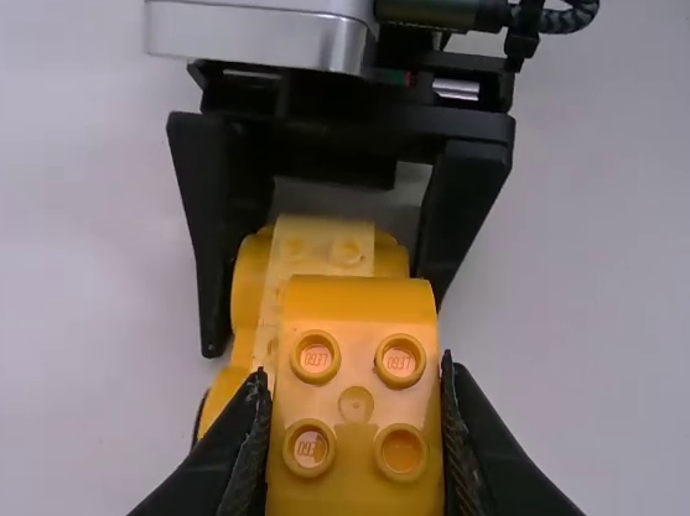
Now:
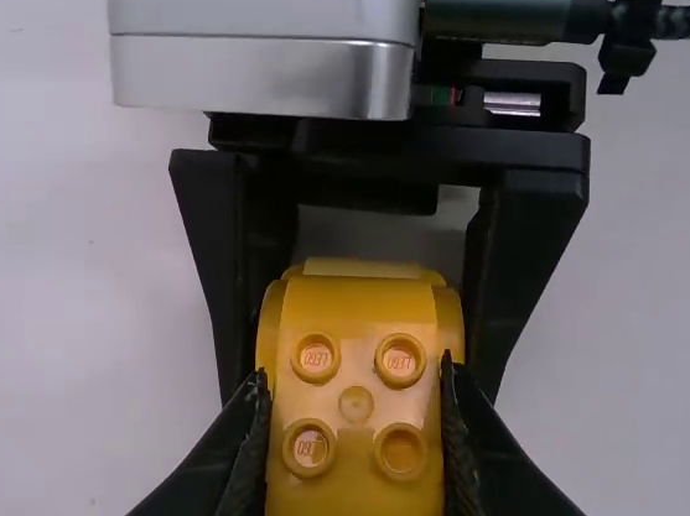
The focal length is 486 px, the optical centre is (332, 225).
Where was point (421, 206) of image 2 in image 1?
[380, 179]
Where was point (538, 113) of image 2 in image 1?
[476, 98]
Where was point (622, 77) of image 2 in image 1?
[519, 58]
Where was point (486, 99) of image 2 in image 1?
[435, 84]
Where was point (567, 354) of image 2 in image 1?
[507, 308]
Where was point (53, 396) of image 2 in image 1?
[55, 348]
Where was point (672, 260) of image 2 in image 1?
[595, 232]
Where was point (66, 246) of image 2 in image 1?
[63, 220]
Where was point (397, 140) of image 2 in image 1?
[359, 116]
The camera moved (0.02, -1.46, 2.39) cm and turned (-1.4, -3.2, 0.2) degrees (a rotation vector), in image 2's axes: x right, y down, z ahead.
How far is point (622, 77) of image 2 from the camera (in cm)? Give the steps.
In image 1: (519, 58)
Lens distortion: small
Corrected for the turn = (519, 58) rotated by (1.4, 3.2, -0.2) degrees = (552, 40)
Disparity in x = 552 - 622 = -70 px
Pixels from centre = 552 - 332 = 220 px
Depth = (focal length * move right - pixels from centre * move ahead) / disparity = (486 * 0.02 - 220 * 2.39) / (-70) = (9.72 - 525.8) / (-70) = -516.08 / (-70) = 7.4 cm
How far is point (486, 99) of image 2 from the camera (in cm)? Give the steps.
In image 1: (435, 84)
Lens distortion: small
Corrected for the turn = (435, 84) rotated by (1.4, 3.2, -0.2) degrees = (464, 69)
Disparity in y = 69 - 99 = -30 px
Pixels from centre = 69 - 225 = -156 px
Depth = (focal length * move down - pixels from centre * move ahead) / disparity = (486 * (-1.46) - (-156) * 2.39) / (-30) = (-709.56 - (-372.84)) / (-30) = -336.72 / (-30) = 11.2 cm
